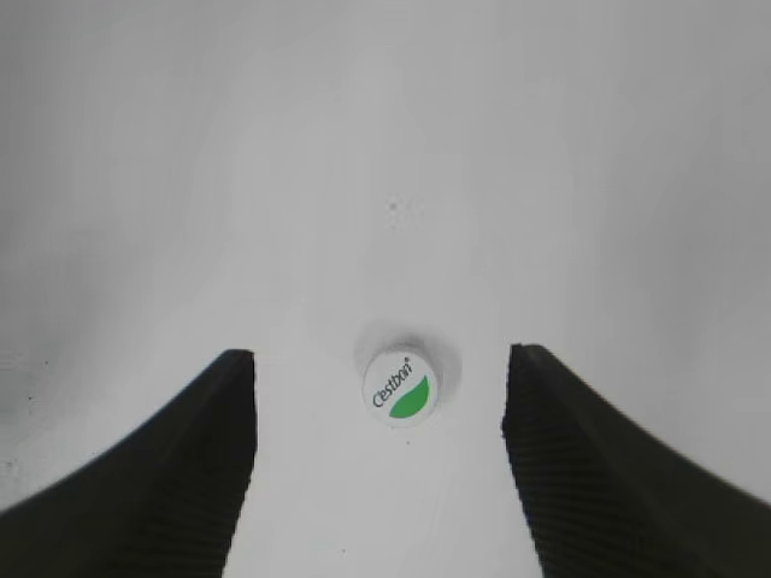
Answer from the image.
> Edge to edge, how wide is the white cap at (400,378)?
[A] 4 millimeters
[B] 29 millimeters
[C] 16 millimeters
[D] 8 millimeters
B
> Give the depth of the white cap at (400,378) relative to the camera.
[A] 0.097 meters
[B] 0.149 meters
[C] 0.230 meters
C
